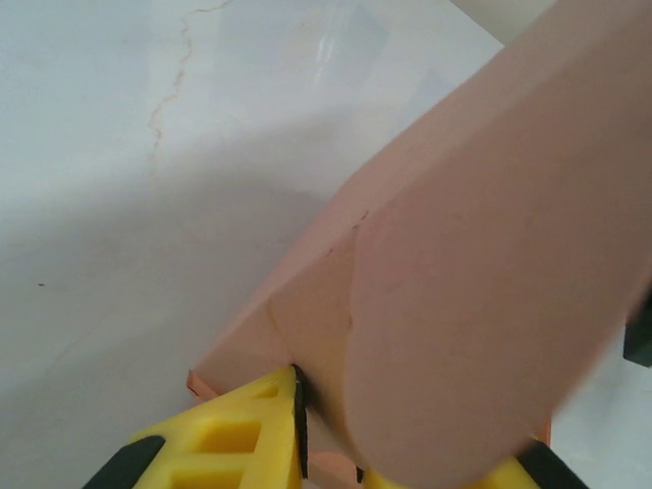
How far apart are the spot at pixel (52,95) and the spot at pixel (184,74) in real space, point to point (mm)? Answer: ~83 millimeters
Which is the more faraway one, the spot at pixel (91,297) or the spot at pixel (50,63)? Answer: the spot at pixel (50,63)
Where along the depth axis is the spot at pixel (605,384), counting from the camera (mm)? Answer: ~249 millimeters
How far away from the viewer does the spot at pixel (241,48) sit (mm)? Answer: ~316 millimeters
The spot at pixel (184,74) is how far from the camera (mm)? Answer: ~271 millimeters
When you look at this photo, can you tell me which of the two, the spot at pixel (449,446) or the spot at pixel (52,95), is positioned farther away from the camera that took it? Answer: the spot at pixel (52,95)
